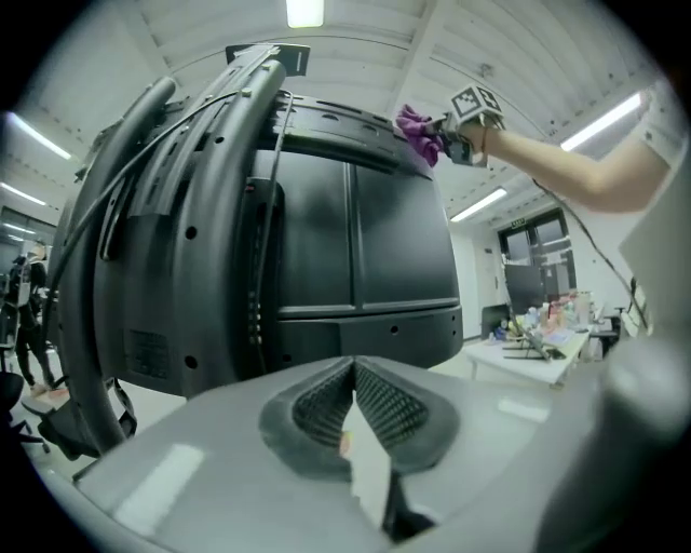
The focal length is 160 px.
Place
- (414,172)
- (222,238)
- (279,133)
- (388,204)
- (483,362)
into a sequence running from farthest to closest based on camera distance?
(483,362), (414,172), (388,204), (279,133), (222,238)

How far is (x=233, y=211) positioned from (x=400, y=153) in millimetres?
419

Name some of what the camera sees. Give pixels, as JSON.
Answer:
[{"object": "cloth", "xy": [416, 121]}]

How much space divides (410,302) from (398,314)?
0.04 m

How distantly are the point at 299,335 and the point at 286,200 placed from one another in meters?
0.21

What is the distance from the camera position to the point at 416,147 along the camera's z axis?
333 mm

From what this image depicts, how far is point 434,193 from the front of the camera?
0.37 metres

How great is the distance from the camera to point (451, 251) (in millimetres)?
359

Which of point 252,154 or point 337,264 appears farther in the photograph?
point 337,264

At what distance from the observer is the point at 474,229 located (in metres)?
3.27

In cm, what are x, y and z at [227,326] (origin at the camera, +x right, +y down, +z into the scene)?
(-9.9, 4.1, 11.1)

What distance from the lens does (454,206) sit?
9.598 feet

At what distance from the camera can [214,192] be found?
10.3cm

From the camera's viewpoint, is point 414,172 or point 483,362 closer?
point 414,172

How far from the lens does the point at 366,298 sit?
0.25m

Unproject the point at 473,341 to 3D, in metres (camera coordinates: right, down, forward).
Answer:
(2.552, 1.368, 2.757)

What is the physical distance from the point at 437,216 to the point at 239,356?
45.0cm

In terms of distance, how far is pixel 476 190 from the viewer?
233.5cm
